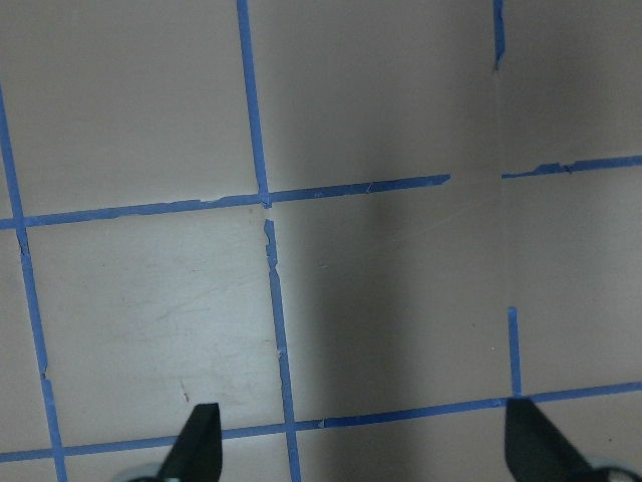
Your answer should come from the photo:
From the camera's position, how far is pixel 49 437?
0.477m

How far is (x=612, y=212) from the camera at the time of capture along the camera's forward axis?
0.473 metres

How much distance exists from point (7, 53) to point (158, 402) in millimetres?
366

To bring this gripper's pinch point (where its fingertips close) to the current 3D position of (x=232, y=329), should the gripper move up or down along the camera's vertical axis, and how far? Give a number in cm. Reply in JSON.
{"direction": "down", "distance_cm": 3.1}

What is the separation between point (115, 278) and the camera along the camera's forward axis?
1.512 ft

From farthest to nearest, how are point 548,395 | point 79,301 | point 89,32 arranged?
point 548,395 > point 79,301 > point 89,32

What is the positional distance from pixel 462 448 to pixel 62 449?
41.9 centimetres

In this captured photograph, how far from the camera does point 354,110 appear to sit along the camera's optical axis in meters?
0.451

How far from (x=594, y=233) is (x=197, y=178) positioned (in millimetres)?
404

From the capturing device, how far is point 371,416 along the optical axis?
1.600ft

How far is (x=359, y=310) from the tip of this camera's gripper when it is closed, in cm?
31.5

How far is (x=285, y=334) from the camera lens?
47.4 centimetres

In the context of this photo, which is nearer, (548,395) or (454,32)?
(454,32)

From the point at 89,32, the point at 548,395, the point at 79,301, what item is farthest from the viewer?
the point at 548,395

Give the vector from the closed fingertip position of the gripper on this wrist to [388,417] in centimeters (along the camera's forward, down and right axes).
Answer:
(32.8, 12.5, 5.6)

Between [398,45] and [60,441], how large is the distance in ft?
1.716

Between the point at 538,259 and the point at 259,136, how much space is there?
1.008ft

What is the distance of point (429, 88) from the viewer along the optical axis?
1.482 feet

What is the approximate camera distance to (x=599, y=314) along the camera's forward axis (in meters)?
0.485

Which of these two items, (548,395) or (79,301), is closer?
(79,301)

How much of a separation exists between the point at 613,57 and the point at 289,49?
317mm

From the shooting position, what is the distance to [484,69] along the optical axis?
45.2 cm

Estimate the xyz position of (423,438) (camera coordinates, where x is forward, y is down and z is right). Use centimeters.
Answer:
(49.3, 20.7, 10.6)

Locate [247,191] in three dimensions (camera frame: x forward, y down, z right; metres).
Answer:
(0.456, -0.051, -0.075)

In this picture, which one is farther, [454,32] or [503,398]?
[503,398]

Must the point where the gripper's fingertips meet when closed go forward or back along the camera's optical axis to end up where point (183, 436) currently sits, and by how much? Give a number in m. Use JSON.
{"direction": "back", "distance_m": 0.036}

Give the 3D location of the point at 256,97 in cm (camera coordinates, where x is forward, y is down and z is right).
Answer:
(44.6, -13.9, -6.5)
